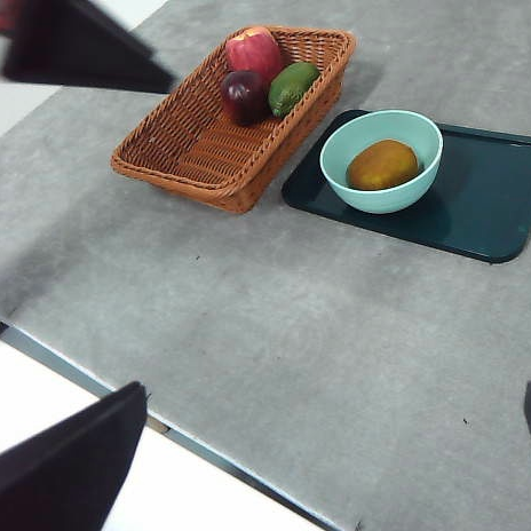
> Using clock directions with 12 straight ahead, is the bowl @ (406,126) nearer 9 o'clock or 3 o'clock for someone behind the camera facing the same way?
3 o'clock
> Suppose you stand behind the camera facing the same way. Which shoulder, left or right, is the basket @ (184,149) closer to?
left
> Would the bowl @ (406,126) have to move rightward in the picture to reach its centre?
no
